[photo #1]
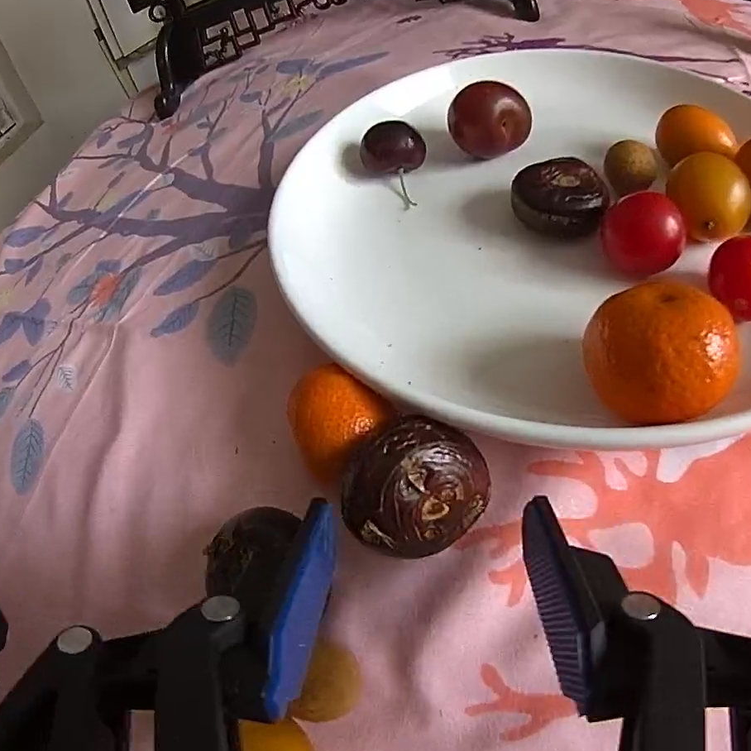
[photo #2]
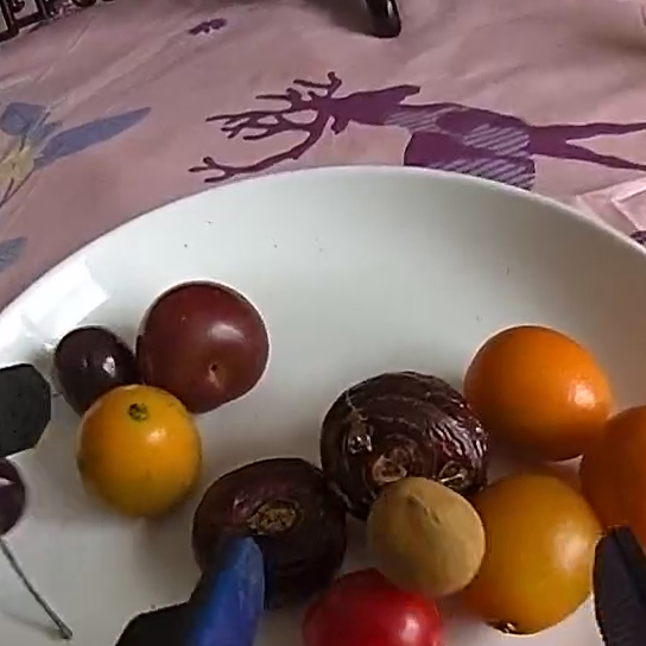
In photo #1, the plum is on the right.
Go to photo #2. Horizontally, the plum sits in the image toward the left.
